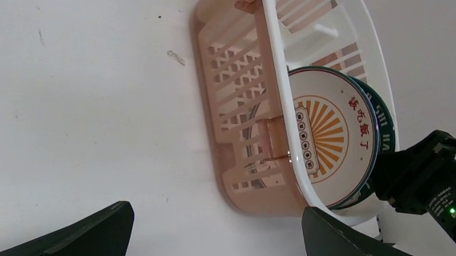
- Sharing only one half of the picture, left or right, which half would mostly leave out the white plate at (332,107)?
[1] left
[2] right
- [1] left
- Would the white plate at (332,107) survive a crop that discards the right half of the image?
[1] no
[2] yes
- [1] no
